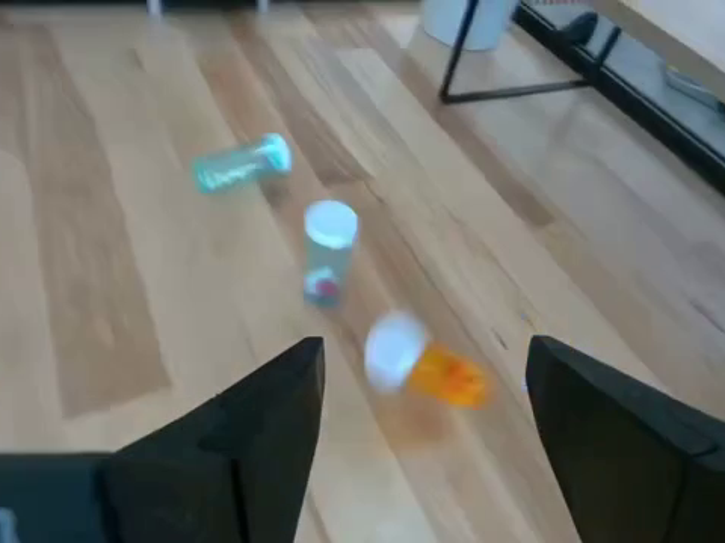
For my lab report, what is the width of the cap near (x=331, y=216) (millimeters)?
26mm

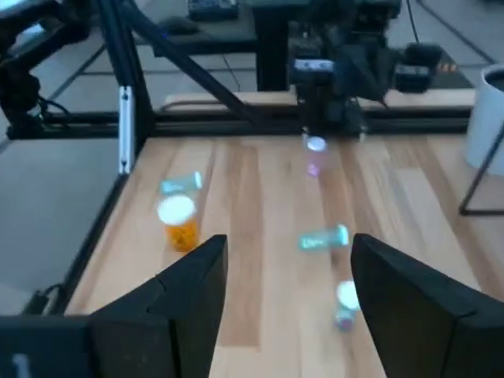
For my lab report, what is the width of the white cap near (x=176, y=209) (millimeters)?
48mm

